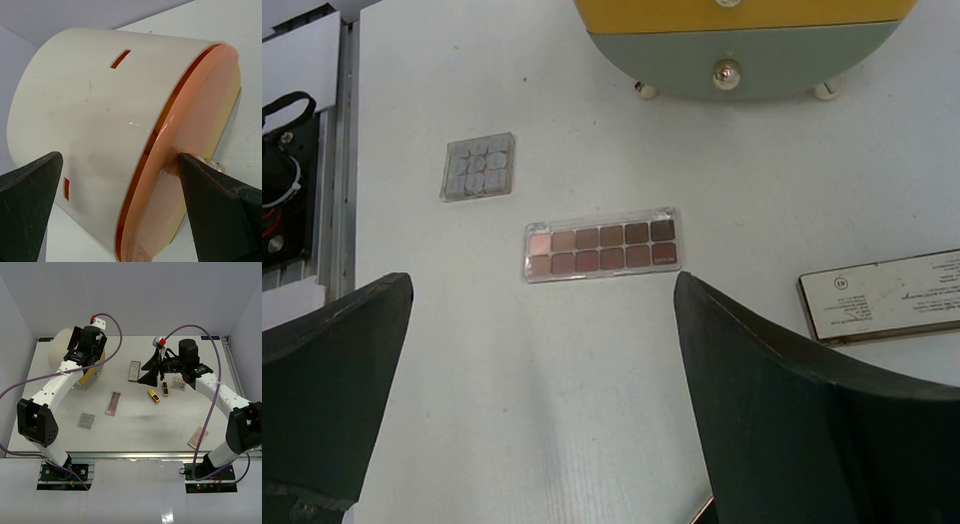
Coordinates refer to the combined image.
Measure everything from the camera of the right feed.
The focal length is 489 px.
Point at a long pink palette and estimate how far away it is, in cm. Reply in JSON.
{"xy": [603, 245], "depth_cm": 40.5}
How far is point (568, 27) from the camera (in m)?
0.54
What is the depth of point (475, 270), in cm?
43.5
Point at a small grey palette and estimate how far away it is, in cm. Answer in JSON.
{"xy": [481, 166], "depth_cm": 47.5}
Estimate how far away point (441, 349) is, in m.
0.41
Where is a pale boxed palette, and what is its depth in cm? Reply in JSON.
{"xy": [898, 296], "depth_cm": 31.8}
